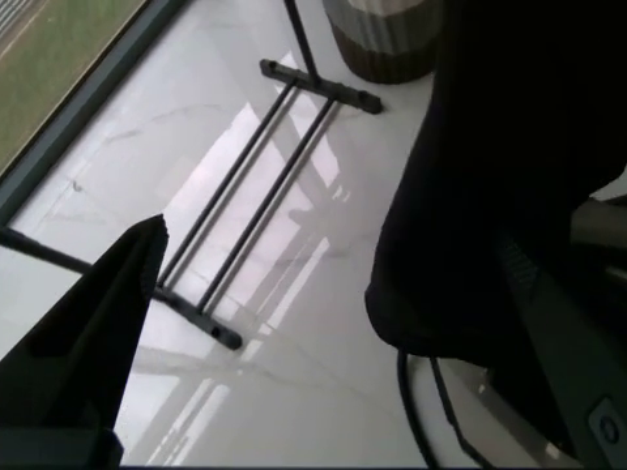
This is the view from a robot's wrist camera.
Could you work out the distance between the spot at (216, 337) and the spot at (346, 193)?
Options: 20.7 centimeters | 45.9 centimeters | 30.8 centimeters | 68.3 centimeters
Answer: 45.9 centimeters
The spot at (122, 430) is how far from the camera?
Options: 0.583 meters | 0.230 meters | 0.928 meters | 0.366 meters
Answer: 0.928 meters
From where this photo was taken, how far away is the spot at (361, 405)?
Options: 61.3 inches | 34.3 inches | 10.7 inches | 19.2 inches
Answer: 34.3 inches
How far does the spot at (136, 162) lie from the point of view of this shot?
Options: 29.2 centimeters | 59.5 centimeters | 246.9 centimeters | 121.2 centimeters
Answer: 121.2 centimeters
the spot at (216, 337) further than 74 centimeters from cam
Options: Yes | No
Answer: Yes
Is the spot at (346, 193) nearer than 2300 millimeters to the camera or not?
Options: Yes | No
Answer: Yes
